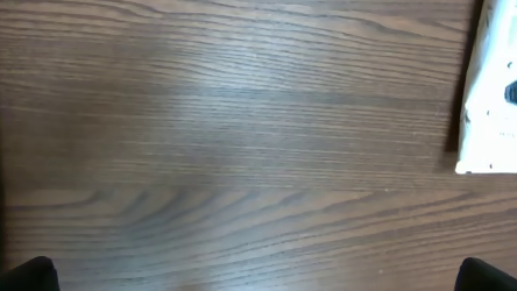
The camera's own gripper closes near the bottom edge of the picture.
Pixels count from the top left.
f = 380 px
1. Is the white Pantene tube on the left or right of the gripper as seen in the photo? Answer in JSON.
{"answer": "right"}
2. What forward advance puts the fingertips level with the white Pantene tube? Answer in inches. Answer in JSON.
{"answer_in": 10.2}
